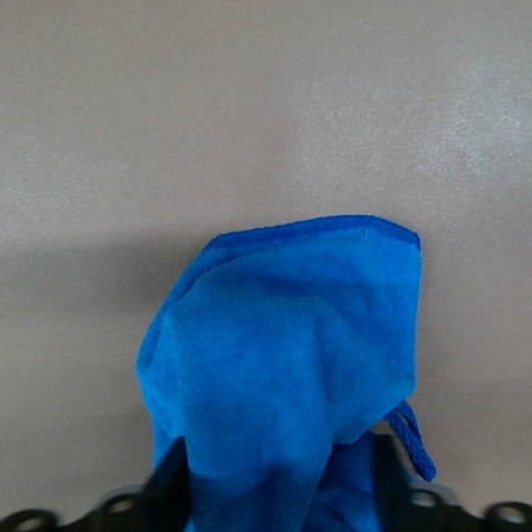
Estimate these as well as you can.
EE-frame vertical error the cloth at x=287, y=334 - 5.1 centimetres up
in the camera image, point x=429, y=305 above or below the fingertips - above
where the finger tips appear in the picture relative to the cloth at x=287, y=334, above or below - below
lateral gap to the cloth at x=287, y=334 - 0.3 centimetres right
